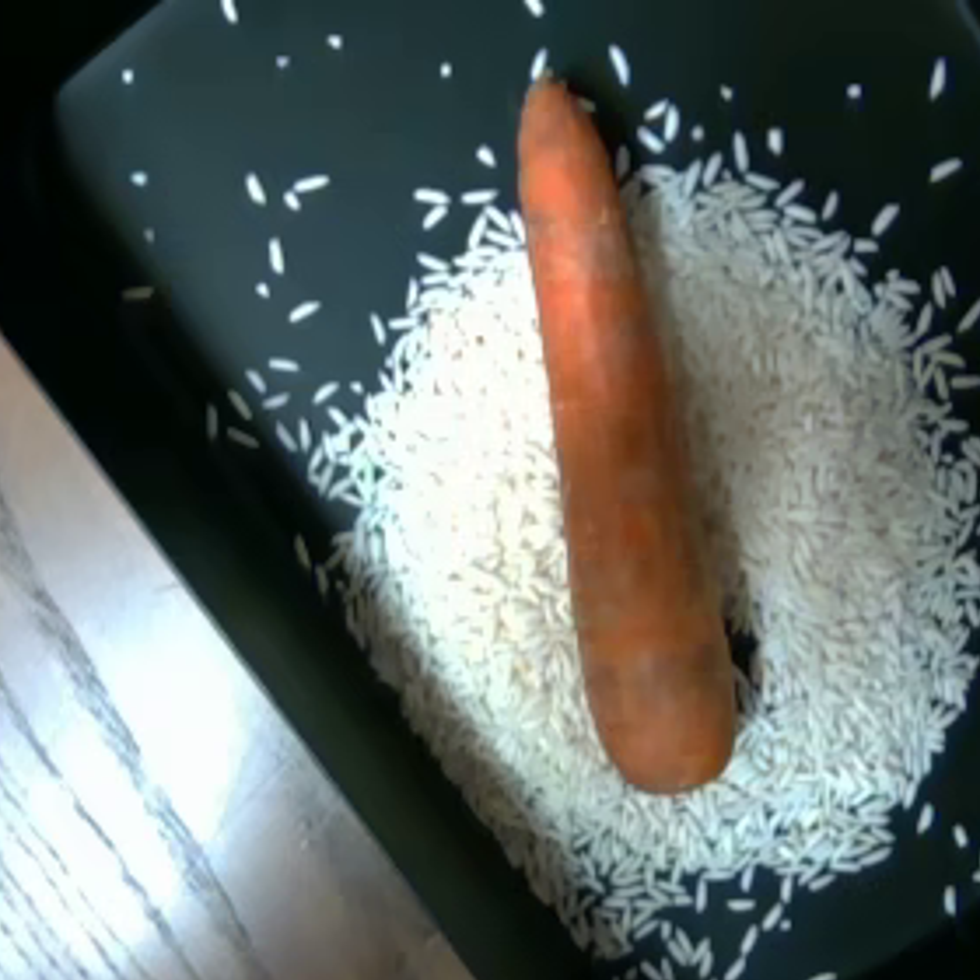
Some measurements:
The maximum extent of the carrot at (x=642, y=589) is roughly thirteen centimetres.
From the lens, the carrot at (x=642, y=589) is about twenty-one centimetres away.
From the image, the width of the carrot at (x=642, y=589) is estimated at two centimetres.
